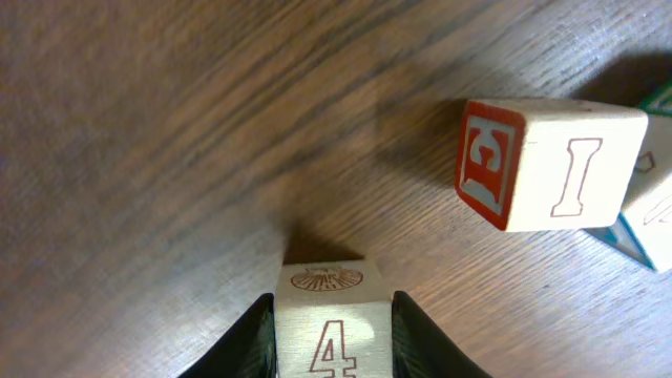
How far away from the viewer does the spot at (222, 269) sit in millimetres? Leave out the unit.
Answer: 113
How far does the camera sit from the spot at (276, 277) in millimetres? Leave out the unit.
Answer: 117
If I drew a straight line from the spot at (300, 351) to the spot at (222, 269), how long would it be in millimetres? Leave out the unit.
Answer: 40
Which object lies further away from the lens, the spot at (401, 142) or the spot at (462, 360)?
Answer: spot at (401, 142)
